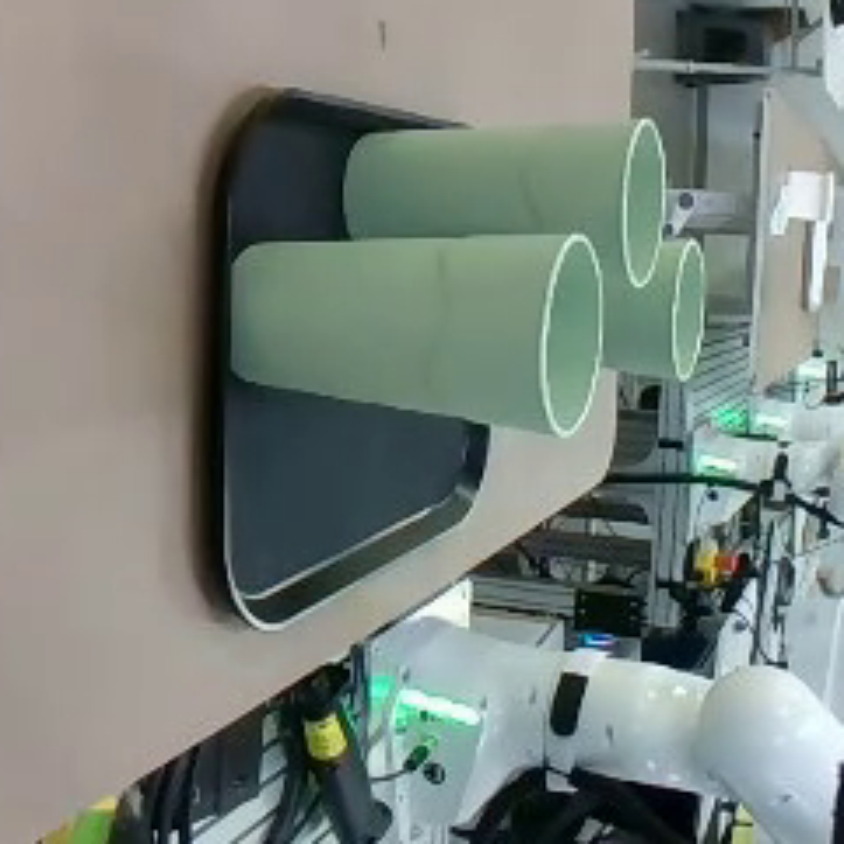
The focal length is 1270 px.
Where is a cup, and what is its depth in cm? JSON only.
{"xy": [457, 327], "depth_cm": 51.5}
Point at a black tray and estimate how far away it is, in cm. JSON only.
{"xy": [334, 492], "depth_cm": 68.9}
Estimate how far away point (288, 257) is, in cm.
56.3
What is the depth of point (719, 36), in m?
4.572
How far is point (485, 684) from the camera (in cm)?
112.1
